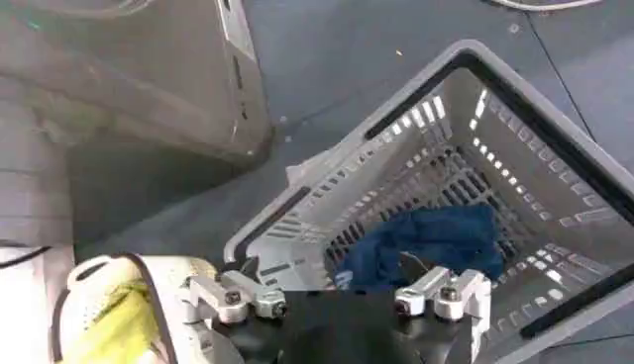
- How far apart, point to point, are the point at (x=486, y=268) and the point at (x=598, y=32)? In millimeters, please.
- 468 millimeters
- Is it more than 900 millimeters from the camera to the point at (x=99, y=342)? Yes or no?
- no
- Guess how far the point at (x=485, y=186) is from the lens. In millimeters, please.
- 570 millimeters
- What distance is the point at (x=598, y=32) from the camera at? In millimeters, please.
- 580 millimeters
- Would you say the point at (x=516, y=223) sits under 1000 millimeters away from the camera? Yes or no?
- yes
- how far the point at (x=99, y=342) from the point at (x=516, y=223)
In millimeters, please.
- 770 millimeters
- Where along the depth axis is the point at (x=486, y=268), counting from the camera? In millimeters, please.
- 538 millimeters
